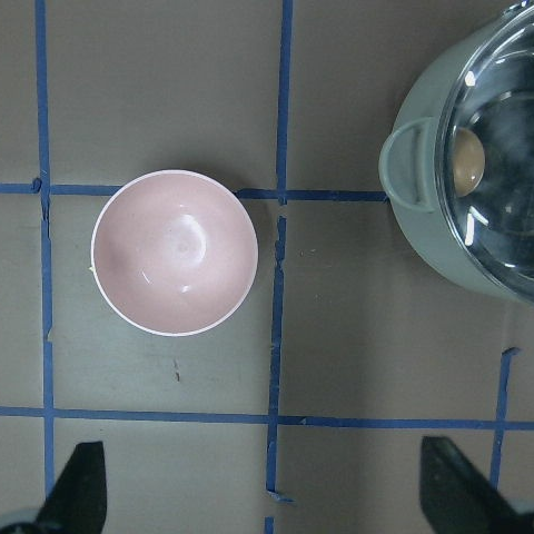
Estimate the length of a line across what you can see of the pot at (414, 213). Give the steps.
True size ≈ 19.9 cm
Edge pixels: (475, 33), (475, 289)
Apparent size = 289 − 33 = 256 px
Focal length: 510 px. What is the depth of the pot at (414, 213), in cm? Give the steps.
Distance from the camera = focal length × true size / apparent size = 510 × 19.9 / 256 = 39.6 cm
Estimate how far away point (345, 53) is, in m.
0.49
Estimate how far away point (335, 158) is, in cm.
50.6
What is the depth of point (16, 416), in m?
0.55
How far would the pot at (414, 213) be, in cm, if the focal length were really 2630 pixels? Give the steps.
Distance from the camera = focal length × true size / apparent size = 2630 × 19.9 / 256 = 204.4 cm
